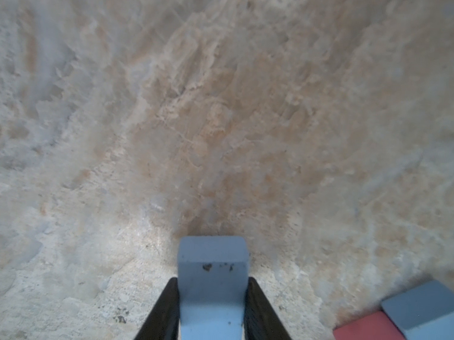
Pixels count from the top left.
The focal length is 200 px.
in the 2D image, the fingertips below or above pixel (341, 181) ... Below
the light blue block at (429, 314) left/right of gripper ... Right
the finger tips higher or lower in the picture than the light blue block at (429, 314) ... Higher
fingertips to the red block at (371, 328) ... 8.9 centimetres
